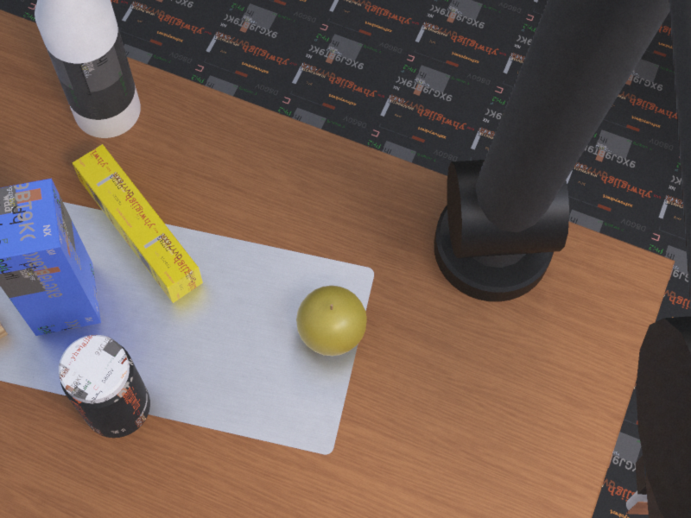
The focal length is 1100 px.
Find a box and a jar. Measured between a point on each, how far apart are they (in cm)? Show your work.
Box: pixel (45, 260), depth ≈ 99.7 cm
Jar: pixel (104, 386), depth ≈ 99.3 cm
Offset across the image ≈ 12.6 cm
Depth offset = 99.7 - 99.3 = 0.4 cm
Distance = √(offset across the image² + depth offset²) = √(12.6² + 0.4²) = 12.6 cm
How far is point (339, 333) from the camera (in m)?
1.095
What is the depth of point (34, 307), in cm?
108.5
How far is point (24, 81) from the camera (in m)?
1.277
